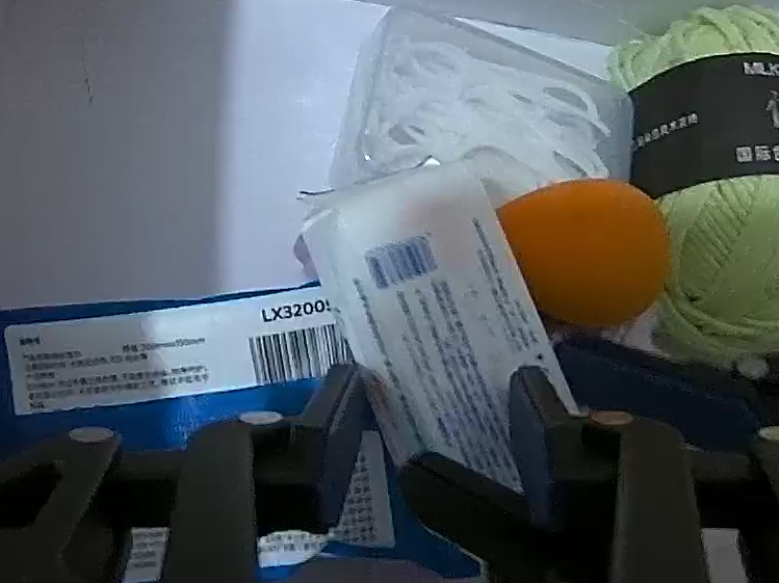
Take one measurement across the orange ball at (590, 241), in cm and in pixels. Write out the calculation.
Actual span: about 4.2 cm
Endpoints: (565, 182), (624, 321)
Span in pixels = sqrt((624 - 565)^2 + (321 - 182)^2) = 151 px
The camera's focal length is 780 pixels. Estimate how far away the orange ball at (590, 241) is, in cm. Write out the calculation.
Depth = focal length * actual span / span in pixels = 780 * 4.2 / 151 = 21.7 cm
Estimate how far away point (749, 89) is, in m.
0.232
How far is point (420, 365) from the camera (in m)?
0.159
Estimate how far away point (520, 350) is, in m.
0.166
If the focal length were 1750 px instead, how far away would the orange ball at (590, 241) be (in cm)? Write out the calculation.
Depth = focal length * actual span / span in pixels = 1750 * 4.2 / 151 = 48.7 cm
